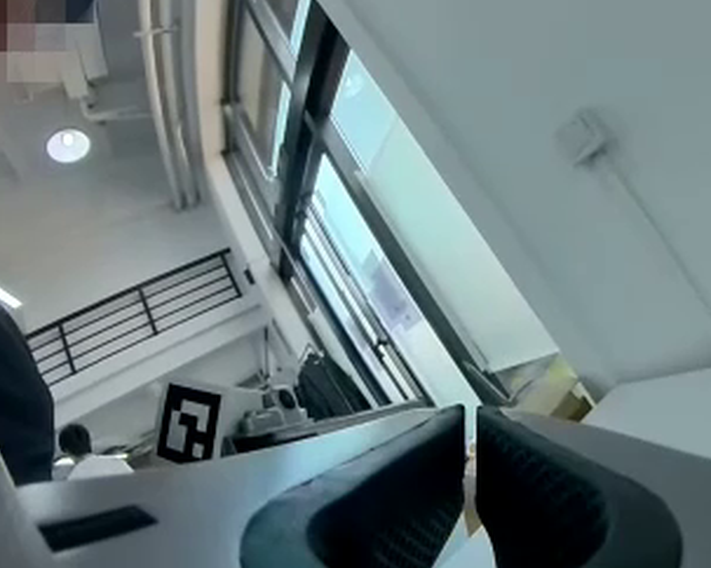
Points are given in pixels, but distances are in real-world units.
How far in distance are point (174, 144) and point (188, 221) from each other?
1309 millimetres

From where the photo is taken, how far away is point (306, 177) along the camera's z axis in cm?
247.9

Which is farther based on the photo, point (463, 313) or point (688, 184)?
point (463, 313)

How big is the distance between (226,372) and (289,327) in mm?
2014

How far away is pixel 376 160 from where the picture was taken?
5.707 ft

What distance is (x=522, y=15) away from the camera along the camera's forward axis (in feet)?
1.616

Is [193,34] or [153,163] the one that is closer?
[193,34]

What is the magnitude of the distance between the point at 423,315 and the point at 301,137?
1.339 metres

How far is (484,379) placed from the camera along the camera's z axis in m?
1.651

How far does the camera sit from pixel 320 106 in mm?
1942

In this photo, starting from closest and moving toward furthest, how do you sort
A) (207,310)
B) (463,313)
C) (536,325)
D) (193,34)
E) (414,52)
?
(414,52), (536,325), (463,313), (193,34), (207,310)

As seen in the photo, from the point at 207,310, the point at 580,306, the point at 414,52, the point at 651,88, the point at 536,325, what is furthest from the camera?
the point at 207,310

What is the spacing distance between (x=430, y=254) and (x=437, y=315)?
0.317m

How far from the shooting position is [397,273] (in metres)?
1.826

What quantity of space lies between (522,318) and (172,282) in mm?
4890

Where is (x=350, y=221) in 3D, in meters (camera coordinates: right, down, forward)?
(-0.037, -0.377, 2.199)

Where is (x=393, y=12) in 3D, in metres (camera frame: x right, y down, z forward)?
(0.053, -0.697, 0.777)

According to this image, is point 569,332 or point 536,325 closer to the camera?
point 569,332

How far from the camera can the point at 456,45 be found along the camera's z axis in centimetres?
65.6

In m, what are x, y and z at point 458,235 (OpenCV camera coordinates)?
(0.422, -0.199, 1.426)

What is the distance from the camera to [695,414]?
0.368 m

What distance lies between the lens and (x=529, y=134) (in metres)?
0.600

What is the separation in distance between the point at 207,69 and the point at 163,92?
681mm
